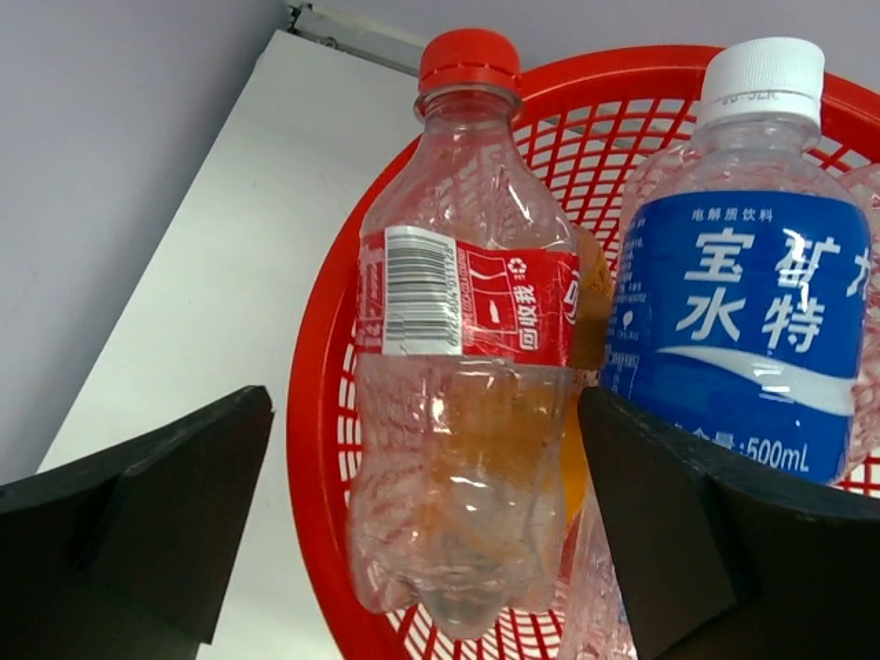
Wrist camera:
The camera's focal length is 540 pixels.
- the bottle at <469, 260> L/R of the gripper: Right.
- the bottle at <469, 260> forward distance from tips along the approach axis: 17 mm.
